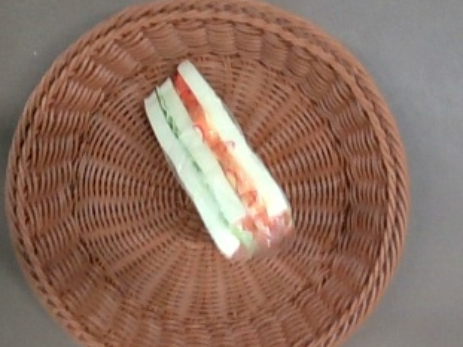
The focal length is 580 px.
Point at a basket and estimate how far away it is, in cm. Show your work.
Position in the image: (361, 188)
Edge pixels: (6, 192), (408, 192)
Span in pixels = 408 − 6 = 402 px
Real span ≈ 29.1 cm
Distance from the camera = focal length × real span / span in pixels = 580 × 29.1 / 402 = 42.0 cm
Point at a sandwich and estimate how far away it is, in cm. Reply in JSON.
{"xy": [215, 161], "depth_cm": 37.1}
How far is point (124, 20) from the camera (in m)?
0.387
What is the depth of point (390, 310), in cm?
49.9
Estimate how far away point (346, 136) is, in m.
0.440
